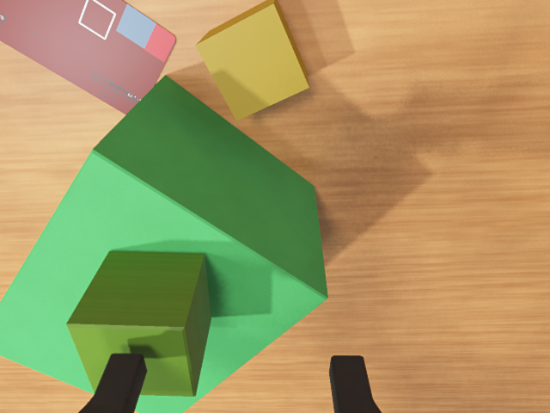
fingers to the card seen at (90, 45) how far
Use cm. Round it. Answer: ~18 cm
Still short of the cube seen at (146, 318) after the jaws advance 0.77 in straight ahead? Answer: No
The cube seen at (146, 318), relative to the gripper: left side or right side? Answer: Left
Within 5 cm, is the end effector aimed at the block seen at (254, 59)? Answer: No
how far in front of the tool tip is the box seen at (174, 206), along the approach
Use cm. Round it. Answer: ~4 cm
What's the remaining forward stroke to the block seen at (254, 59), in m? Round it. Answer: ~0.10 m
